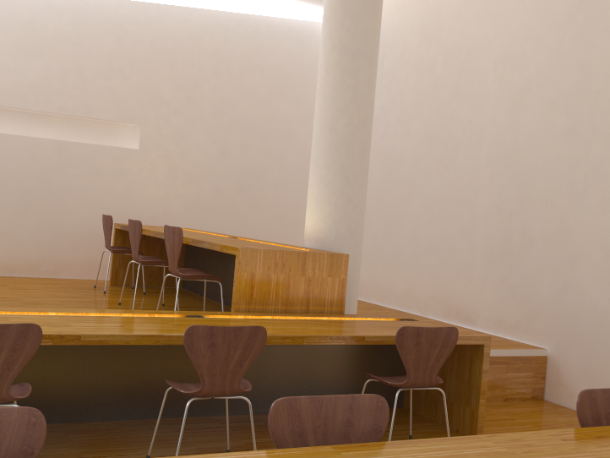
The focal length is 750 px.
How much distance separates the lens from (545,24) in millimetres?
5839

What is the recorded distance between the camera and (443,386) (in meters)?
4.63

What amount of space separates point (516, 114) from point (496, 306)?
1.56 meters

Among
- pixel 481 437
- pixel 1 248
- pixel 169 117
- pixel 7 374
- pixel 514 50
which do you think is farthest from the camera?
pixel 169 117

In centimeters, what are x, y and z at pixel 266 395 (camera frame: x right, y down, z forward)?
(-23, 100, 451)

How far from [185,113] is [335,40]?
3.14 m

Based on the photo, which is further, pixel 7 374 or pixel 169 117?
pixel 169 117

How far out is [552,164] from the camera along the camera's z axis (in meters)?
5.68

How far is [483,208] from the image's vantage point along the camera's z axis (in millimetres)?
6334

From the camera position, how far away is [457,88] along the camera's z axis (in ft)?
22.1

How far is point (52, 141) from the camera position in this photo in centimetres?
740

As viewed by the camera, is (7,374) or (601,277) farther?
(601,277)

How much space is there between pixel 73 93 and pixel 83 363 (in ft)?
13.8

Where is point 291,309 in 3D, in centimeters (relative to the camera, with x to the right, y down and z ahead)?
(-9, 50, 462)

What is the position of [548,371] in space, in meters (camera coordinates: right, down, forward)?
(1.80, 1.05, 5.59)

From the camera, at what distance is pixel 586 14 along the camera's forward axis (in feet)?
18.0

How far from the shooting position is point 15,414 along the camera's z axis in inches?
68.8

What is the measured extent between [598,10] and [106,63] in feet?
15.4

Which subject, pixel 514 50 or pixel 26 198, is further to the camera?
pixel 26 198

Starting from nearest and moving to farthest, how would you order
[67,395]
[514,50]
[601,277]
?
[67,395] → [601,277] → [514,50]

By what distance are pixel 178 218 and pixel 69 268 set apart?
1.24 m

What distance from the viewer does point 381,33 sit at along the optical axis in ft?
26.0

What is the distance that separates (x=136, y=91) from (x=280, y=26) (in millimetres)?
1855
